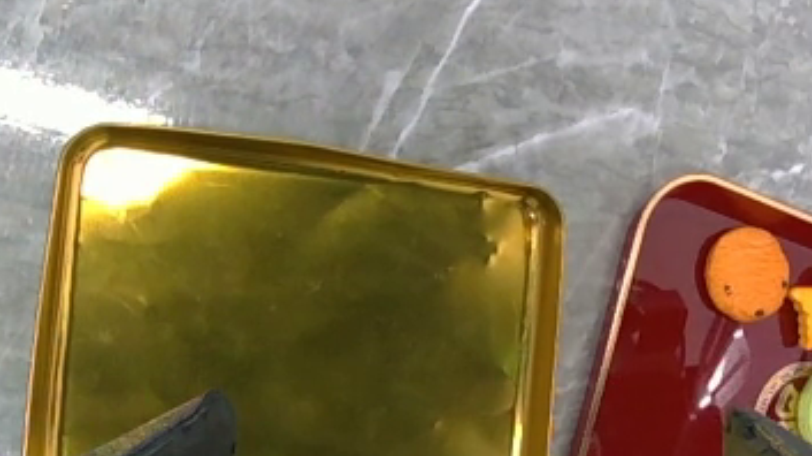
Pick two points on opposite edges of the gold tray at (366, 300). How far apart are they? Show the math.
Actual span ≈ 18.1 cm
Endpoints: (33, 380), (547, 436)
Apparent span = √((547 − 33)² + (436 − 380)²) = 517 px
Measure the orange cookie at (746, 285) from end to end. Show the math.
Actual span ≈ 3.9 cm
Endpoints: (746, 229), (746, 321)
Apparent span = 321 − 229 = 92 px
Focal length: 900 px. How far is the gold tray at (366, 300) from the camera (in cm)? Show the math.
Distance = focal length × actual span / apparent span = 900 × 18.1 / 517 = 31.5 cm
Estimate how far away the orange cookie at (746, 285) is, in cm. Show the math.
Distance = focal length × actual span / apparent span = 900 × 3.9 / 92 = 38.2 cm
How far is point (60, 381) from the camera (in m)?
0.286
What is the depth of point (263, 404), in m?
0.315
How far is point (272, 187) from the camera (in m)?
0.311
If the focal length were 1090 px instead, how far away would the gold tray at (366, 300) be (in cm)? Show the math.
Distance = focal length × actual span / apparent span = 1090 × 18.1 / 517 = 38.2 cm
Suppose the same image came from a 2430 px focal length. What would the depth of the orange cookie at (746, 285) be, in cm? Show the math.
Distance = focal length × actual span / apparent span = 2430 × 3.9 / 92 = 103.0 cm
